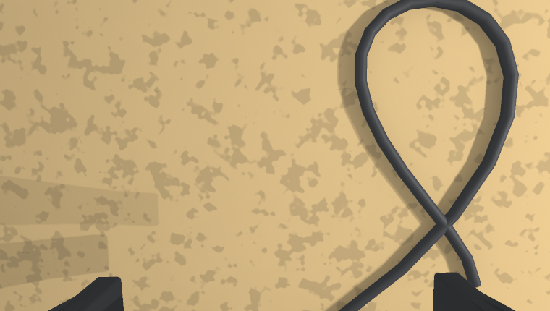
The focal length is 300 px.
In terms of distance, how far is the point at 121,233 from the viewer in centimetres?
17.6

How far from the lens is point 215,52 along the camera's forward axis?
0.526 feet

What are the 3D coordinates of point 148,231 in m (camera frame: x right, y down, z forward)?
(-0.072, 0.044, 0.175)

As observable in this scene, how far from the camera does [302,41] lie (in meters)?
0.16

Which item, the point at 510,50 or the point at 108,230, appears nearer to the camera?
the point at 510,50

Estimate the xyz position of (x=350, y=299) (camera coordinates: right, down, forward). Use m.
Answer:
(0.044, 0.085, 0.176)

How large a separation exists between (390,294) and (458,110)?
0.11m

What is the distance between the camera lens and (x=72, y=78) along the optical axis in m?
0.17

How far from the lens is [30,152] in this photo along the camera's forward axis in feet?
0.56

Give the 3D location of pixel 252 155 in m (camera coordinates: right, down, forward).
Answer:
(-0.012, 0.000, 0.167)

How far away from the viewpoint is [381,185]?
0.17 meters

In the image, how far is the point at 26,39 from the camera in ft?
0.54

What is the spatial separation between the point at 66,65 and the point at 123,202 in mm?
79

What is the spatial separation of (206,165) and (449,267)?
149 millimetres

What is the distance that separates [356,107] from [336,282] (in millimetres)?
100

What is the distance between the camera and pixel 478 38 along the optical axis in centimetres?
15.4

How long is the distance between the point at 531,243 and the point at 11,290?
0.30 metres

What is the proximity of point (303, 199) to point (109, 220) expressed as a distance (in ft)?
0.37

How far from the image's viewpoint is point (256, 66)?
16.0 cm
